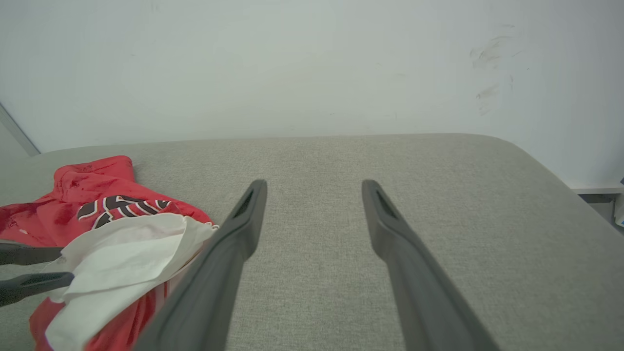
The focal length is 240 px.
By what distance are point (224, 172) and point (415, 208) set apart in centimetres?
28.4

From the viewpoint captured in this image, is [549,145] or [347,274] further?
[549,145]

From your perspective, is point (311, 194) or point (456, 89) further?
point (456, 89)

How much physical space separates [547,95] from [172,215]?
0.803m

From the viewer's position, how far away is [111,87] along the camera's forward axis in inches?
24.94

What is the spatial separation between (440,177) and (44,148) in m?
1.207

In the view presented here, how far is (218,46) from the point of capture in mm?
552

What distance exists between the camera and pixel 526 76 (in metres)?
0.530

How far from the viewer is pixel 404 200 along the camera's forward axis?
0.303 meters

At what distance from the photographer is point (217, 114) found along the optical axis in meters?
0.651

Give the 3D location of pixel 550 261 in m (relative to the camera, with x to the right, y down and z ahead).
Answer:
(0.237, 0.088, 0.223)

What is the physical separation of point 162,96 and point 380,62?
1.869 ft

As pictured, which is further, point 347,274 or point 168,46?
point 168,46

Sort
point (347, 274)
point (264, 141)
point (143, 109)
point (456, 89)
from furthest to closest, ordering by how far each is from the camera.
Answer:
point (143, 109) → point (456, 89) → point (264, 141) → point (347, 274)

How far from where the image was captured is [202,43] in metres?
0.553

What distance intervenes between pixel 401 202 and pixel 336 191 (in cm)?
8.5

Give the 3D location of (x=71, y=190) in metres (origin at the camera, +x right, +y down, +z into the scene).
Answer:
(-0.341, 0.026, 0.326)

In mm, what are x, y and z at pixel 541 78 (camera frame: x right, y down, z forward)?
(536, -218, 528)

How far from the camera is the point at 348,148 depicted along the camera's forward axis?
423 mm

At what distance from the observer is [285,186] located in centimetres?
33.9

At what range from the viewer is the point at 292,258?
0.246m

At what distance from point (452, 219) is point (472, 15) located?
1.519 ft

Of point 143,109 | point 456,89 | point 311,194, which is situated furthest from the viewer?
point 143,109
